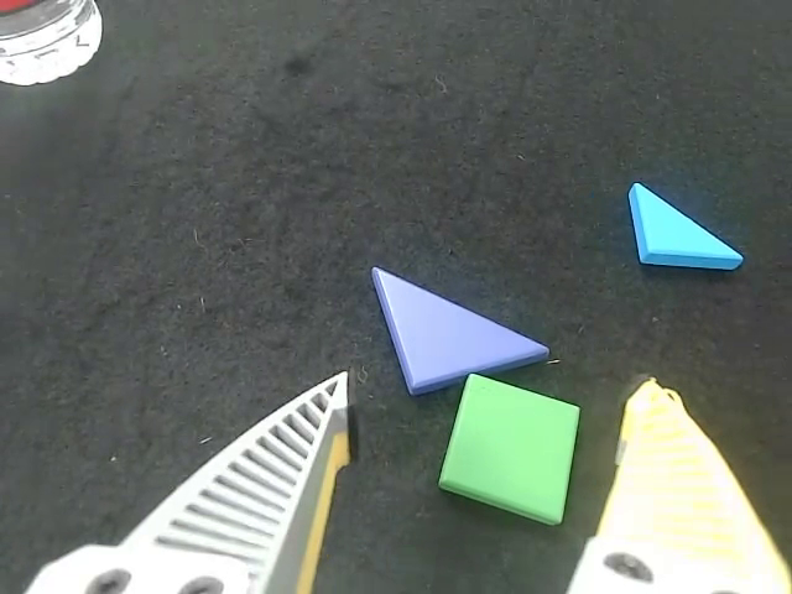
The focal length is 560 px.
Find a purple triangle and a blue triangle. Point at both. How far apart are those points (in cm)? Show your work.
Purple triangle: pixel (452, 334), depth ~ 18.2 cm
Blue triangle: pixel (680, 232), depth ~ 20.5 cm
Difference in the image plane ~ 9.2 cm
Depth difference = 20.5 - 18.2 = 2.3 cm
Distance = sqrt(difference in the image plane**2 + depth difference**2) = sqrt(9.2**2 + 2.3**2) = 9.5 cm
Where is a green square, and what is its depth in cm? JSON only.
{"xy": [509, 448], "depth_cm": 16.2}
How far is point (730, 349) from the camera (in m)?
0.191
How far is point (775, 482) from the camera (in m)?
0.169
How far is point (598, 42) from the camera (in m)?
0.272
